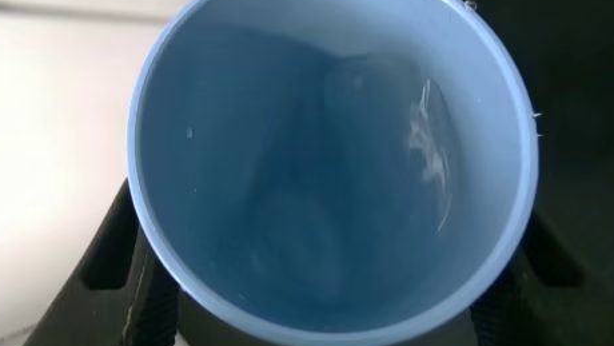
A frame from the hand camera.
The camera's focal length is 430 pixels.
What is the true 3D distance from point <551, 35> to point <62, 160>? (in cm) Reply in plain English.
Measured in 3D, the distance from point <551, 35> to point <62, 160> is 41.6 cm.
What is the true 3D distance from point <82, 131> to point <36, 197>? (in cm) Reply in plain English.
Measured in 3D, the distance from point <82, 131> to point <36, 197> is 8.6 cm.
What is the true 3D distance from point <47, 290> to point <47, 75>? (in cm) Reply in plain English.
Measured in 3D, the distance from point <47, 290> to point <47, 75> is 29.1 cm.
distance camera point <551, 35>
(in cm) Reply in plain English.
The depth of point <551, 35> is 24.9 cm.
